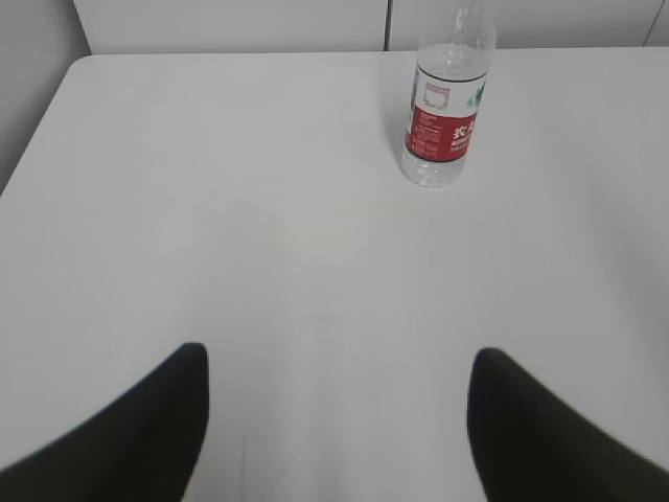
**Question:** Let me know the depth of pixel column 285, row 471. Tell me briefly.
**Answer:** About 0.324 m from the camera.

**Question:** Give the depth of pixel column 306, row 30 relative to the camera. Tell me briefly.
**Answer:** Estimated at 0.701 m.

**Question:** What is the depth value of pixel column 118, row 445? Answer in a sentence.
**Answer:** It's about 0.078 m away.

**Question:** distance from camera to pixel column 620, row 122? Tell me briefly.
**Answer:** Depth: 0.586 m.

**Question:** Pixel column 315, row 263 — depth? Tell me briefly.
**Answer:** Depth: 0.441 m.

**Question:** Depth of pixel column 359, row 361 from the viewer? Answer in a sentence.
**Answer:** I'd estimate 0.376 m.

